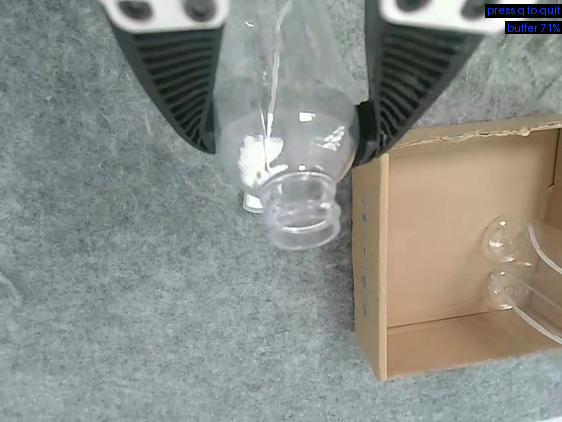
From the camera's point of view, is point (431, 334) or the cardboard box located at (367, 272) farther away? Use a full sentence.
Of the cardboard box located at (367, 272) and point (431, 334), the one with the larger depth is point (431, 334).
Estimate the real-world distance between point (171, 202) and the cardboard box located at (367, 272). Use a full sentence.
The estimated distance from the cardboard box located at (367, 272) to point (171, 202) is 141 mm.
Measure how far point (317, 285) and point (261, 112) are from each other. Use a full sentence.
The straight-line distance between point (317, 285) and point (261, 112) is 213 mm.
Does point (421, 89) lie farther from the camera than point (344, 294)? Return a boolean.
False
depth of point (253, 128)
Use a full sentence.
The distance from the camera to point (253, 128) is 118 mm.
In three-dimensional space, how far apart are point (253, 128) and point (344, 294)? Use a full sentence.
Point (344, 294) lies at a distance from point (253, 128) of about 228 mm.
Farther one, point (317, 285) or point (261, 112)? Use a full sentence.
Of point (317, 285) and point (261, 112), the more distant from the viewpoint is point (317, 285).
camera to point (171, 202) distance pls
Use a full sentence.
The depth of point (171, 202) is 269 mm.
